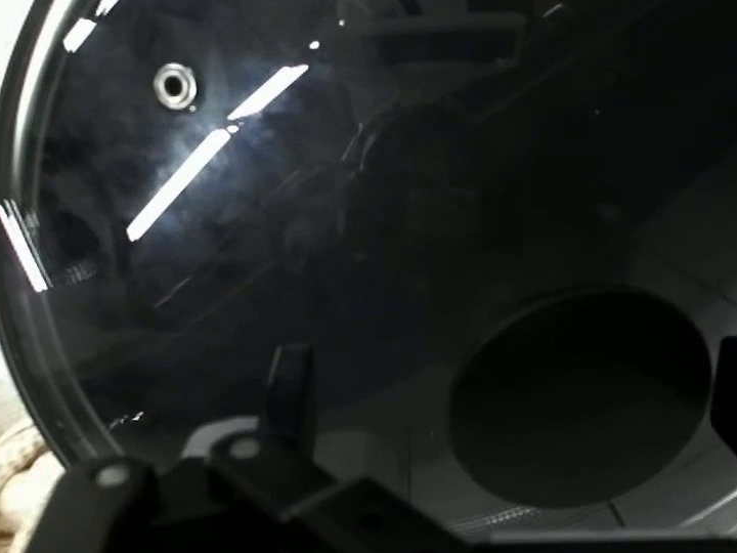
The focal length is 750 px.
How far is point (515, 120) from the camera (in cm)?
24.9
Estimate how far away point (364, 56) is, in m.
0.233
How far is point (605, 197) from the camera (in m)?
0.263
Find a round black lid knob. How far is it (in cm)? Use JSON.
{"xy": [580, 396], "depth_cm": 15.8}
